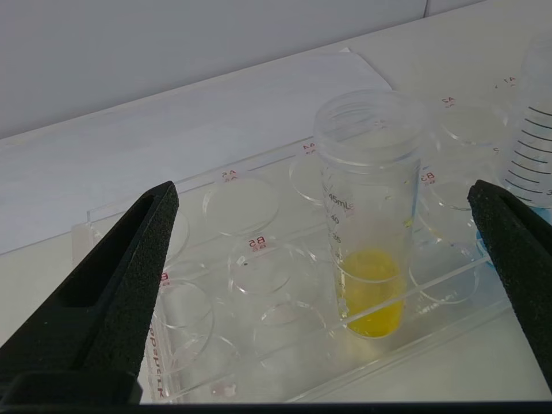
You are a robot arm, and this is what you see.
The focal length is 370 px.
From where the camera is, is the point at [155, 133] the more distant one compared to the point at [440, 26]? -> nope
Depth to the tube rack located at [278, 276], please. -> 0.205 meters
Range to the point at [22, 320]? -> 0.208 meters
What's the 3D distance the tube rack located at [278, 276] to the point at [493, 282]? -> 0.116 meters
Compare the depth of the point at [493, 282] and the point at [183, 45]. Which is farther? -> the point at [183, 45]
